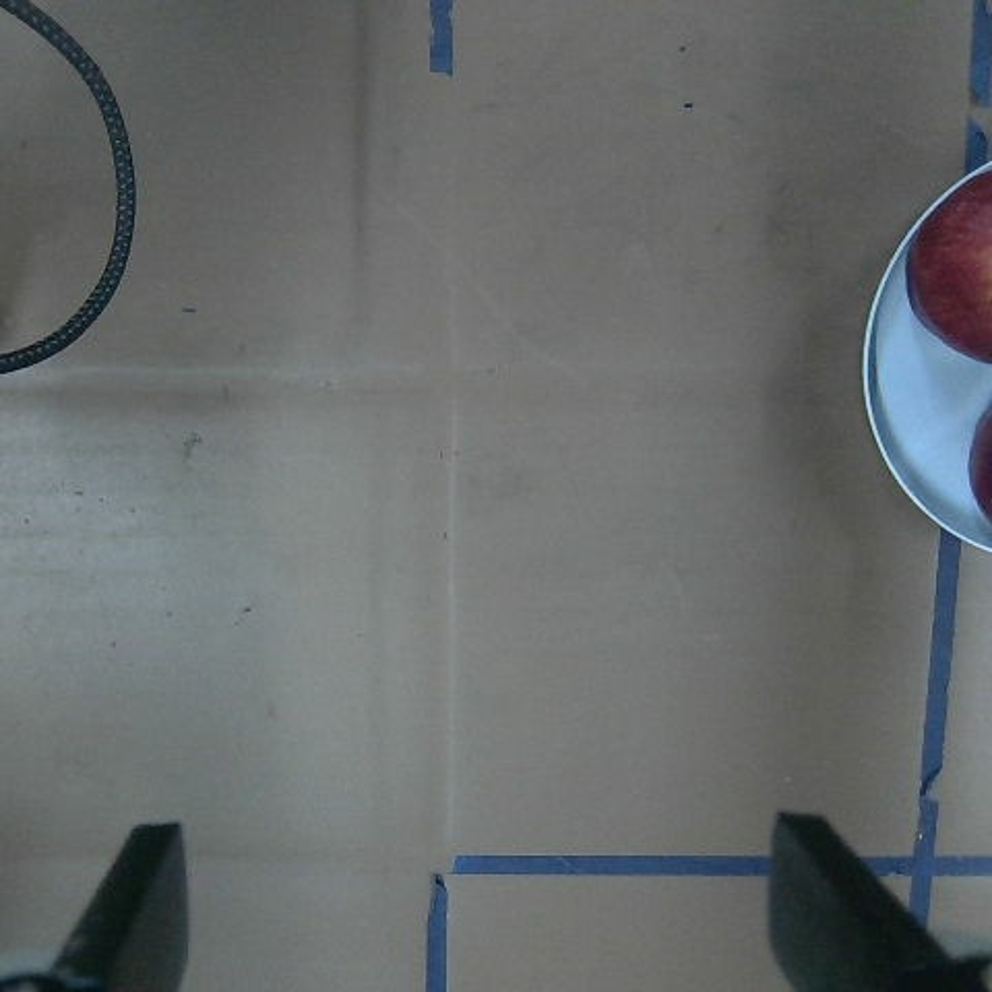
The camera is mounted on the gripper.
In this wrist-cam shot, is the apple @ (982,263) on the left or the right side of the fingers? Going by the photo, right.
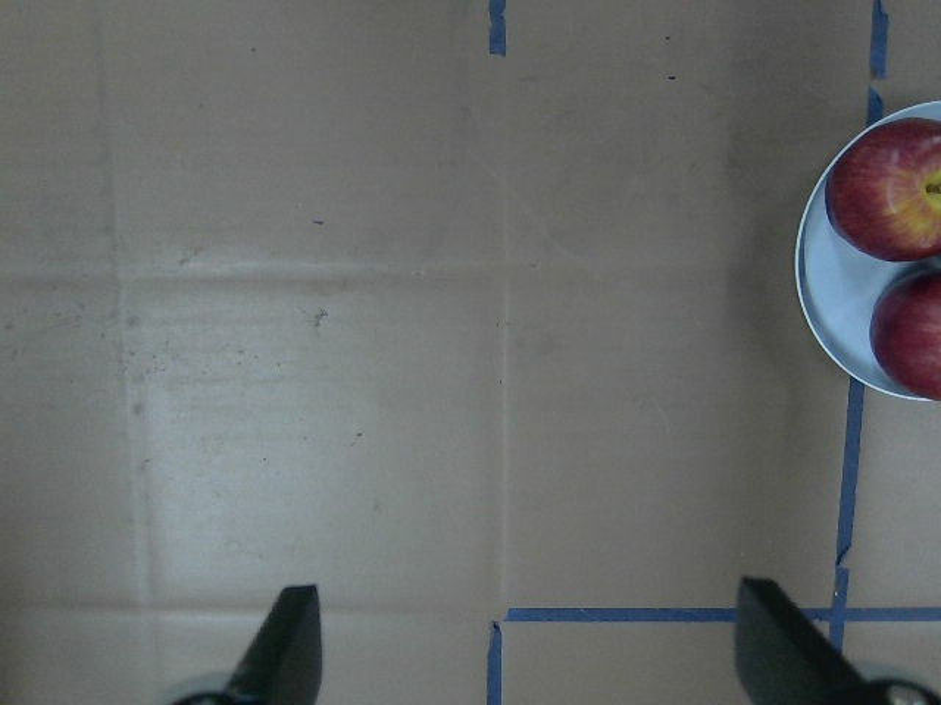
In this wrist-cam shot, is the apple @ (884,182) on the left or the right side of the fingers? Going by the photo, right.
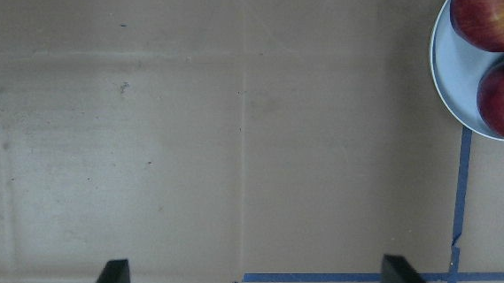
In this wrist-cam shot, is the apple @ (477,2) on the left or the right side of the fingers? Going by the photo, right.
